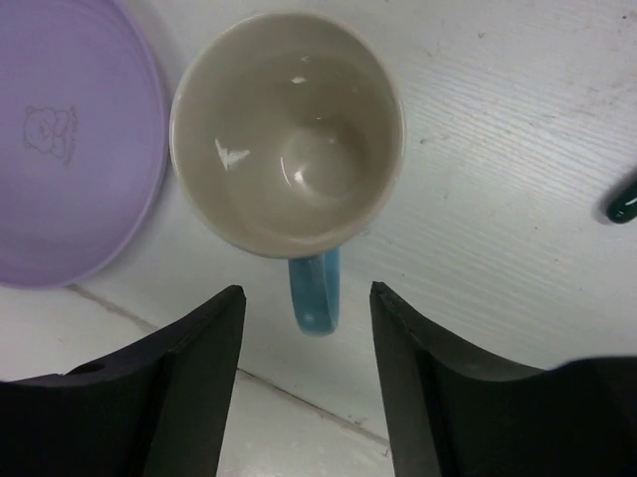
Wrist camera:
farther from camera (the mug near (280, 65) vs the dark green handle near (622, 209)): the dark green handle
